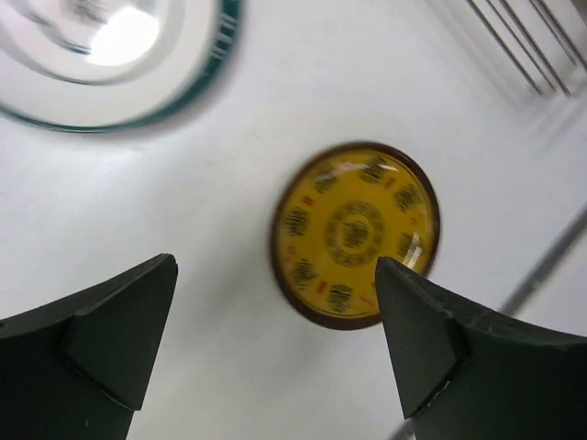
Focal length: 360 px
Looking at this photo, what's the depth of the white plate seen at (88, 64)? ~9.2in
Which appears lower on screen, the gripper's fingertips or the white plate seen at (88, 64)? The gripper's fingertips
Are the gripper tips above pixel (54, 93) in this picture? No
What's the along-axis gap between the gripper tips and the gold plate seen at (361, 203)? ~4.7in
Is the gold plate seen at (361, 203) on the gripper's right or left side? Right
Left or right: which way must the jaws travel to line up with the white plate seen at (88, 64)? Left
